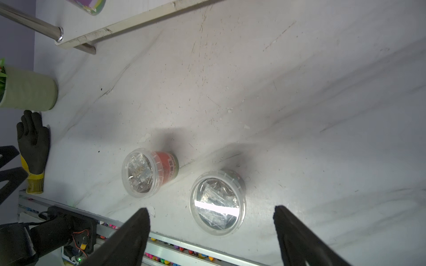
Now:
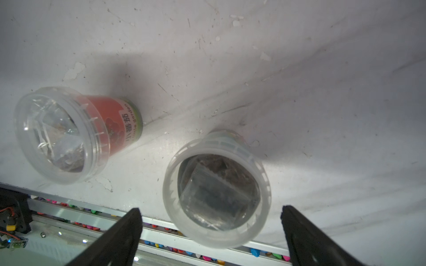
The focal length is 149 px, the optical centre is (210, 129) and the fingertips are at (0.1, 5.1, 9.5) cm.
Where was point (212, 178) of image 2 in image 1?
[214, 193]
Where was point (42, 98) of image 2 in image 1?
[137, 153]
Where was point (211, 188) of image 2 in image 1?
[214, 199]
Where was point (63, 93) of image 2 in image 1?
[146, 150]
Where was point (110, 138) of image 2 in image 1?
[163, 173]
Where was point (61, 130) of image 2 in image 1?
[141, 169]
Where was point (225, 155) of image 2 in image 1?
[219, 178]
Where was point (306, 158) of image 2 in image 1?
[282, 189]
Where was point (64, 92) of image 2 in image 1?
[146, 150]
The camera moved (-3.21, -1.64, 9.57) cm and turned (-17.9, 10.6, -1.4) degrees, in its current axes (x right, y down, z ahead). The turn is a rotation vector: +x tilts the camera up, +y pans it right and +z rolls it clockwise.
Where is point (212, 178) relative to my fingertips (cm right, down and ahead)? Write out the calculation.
Same point in image 1: (214, 193)
Lens distortion: small, but non-square pixels can throw off triangulation
Estimated depth ≈ 9.5 cm
Right of the camera ≈ 0.1 cm
Down from the camera ≈ 2.9 cm
From the fingertips = (right, down, depth) - fingertips = (0.1, 2.9, 9.5) - (0.1, 5.1, 9.5) = (0.0, -2.2, 0.0) cm
If I closed now, would that point be between the fingertips? no
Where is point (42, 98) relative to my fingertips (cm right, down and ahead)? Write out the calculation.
Same point in image 1: (137, 153)
Lens distortion: small
Corrected for the turn = (137, 153) rotated by (17.9, -10.6, 1.4) degrees = (99, 104)
Shift in x = 99 - 42 = 57 px
Pixels from centre = 99 - 210 = -111 px
Depth = (focal length · move right - pixels from centre · move ahead) / shift = (149 · (-3.21) - (-111) · 9.57) / 57 = (-478.29 - (-1062.27)) / 57 = 583.98 / 57 = 10.2 cm
Right of the camera = (x - centre x) · depth / focal length = (42 - 210) · 10.2 / 149 = -11.5 cm
Down from the camera = (y - centre y) · depth / focal length = (98 - 129) · 10.2 / 149 = -2.1 cm
From the fingertips = (right, down, depth) - fingertips = (-11.5, -2.1, 10.2) - (0.1, 5.1, 9.5) = (-11.6, -7.2, 0.7) cm
If I closed now, would that point be between the fingertips? no
